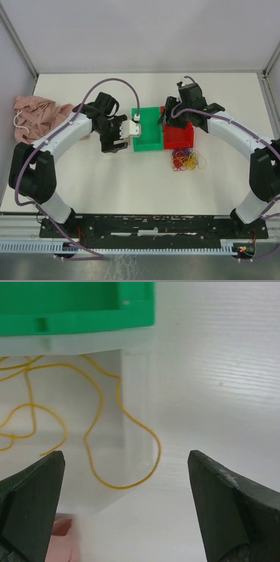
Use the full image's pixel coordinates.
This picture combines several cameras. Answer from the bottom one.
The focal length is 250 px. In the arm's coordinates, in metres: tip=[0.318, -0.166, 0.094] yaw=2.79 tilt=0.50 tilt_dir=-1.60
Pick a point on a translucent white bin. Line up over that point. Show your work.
Translucent white bin: at (134, 387)
Spot straight below the gripper: (141, 408)
Offset right in the image ~ -0.007 m
Offset up in the image ~ 0.019 m
Image right, in the arm's axes = (cos(yaw), sin(yaw)) = (cos(2.79), sin(2.79)) = (-0.939, 0.344)
Image up, in the arm's axes = (-sin(yaw), cos(yaw)) = (-0.344, -0.939)
Move = offset right * image right + offset up * image up = -0.007 * (-0.939, 0.344) + 0.019 * (-0.344, -0.939) = (0.000, -0.020) m
Target = tip + move = (0.318, -0.166) + (0.000, -0.020) = (0.318, -0.186) m
Length of the move = sqrt(0.000**2 + (-0.020)**2) = 0.02000 m
Lined up before the move (within 0.02 m)? 0.02000 >= 0.02, so no
